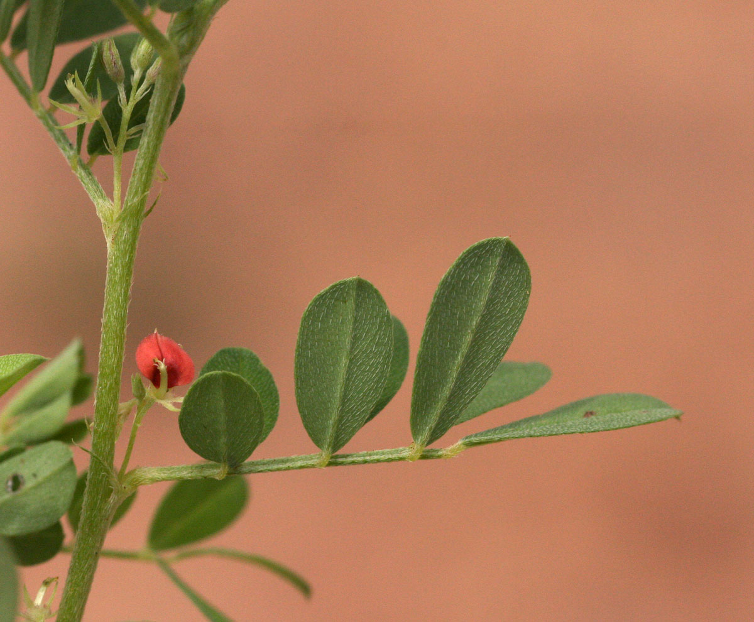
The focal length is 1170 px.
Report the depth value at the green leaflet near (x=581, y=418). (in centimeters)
9.2 centimeters
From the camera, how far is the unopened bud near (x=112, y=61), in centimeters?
8.8 centimeters
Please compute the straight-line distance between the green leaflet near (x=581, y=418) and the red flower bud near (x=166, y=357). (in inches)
1.3 inches
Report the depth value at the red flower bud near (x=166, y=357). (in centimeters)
9.2 centimeters
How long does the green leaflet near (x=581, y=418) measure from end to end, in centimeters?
1.7 centimeters
